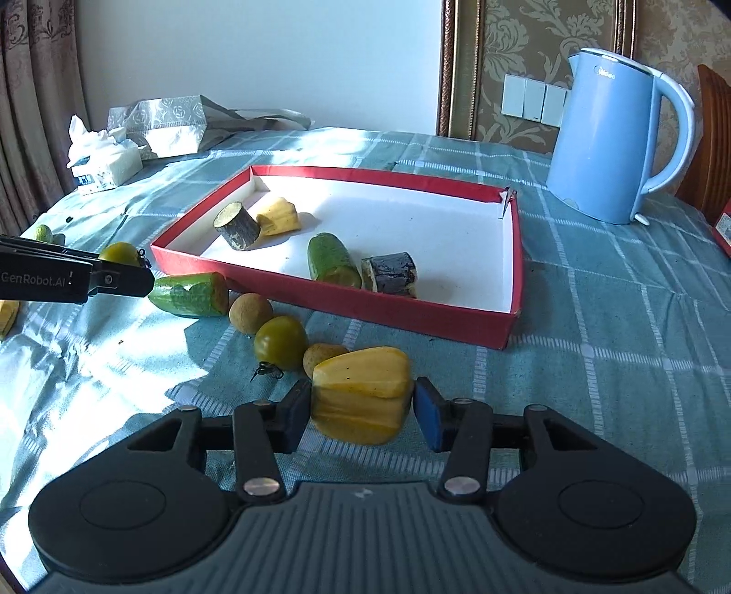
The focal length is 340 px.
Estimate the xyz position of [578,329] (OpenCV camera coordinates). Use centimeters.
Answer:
(17.3, 2.0, 23.4)

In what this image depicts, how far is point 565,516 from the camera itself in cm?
4.3

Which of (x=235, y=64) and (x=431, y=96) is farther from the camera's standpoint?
(x=235, y=64)

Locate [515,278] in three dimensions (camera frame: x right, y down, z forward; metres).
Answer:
(0.114, -0.020, 0.238)

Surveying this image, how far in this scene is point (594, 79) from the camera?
28.6 centimetres

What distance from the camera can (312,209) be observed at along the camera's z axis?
360mm

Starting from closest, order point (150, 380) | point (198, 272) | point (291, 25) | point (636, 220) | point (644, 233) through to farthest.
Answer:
point (150, 380) → point (198, 272) → point (644, 233) → point (636, 220) → point (291, 25)

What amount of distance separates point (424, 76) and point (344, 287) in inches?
23.66

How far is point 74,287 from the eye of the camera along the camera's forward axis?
11.1cm

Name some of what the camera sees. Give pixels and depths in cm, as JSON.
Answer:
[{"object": "tissue pack", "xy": [105, 165], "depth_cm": 45.7}, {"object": "silver bag", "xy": [160, 124], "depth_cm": 52.6}, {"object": "brown fruit", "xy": [250, 313], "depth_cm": 22.5}, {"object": "cut cucumber", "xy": [192, 295], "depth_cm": 23.2}, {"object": "tray", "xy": [411, 315], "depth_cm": 22.4}, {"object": "blue kettle", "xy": [610, 137], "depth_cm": 31.1}]

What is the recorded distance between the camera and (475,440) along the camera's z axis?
0.237 feet

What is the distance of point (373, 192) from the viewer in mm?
369

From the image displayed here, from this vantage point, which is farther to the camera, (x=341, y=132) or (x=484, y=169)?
(x=341, y=132)

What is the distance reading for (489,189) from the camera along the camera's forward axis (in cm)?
33.0

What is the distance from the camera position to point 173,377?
208 millimetres

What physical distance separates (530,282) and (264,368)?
228mm

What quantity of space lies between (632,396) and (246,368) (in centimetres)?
27.8

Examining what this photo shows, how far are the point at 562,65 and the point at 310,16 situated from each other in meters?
0.546
